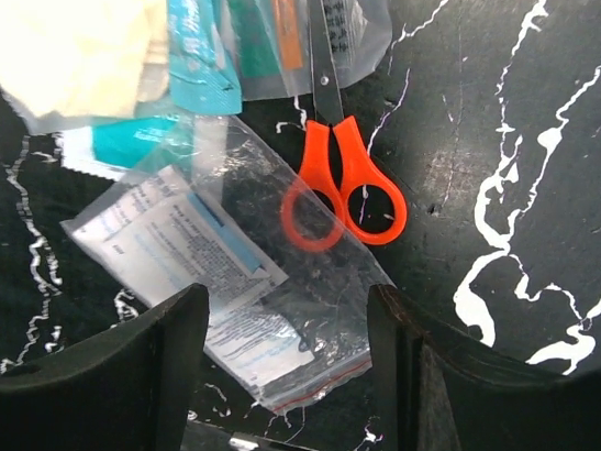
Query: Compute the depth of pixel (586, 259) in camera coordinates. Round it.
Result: It's roughly 15 centimetres from the lens.
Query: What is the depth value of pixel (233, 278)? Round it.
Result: Approximately 16 centimetres.
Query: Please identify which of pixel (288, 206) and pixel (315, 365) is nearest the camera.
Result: Pixel (288, 206) sits closer.
